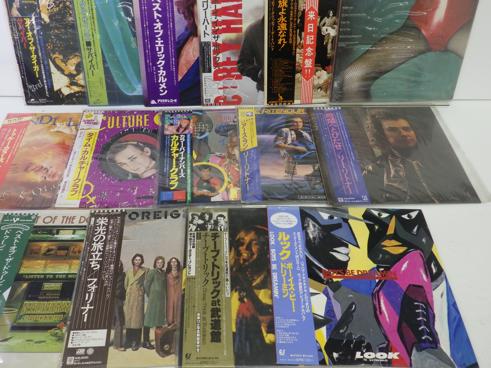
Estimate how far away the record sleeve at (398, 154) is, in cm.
102.3
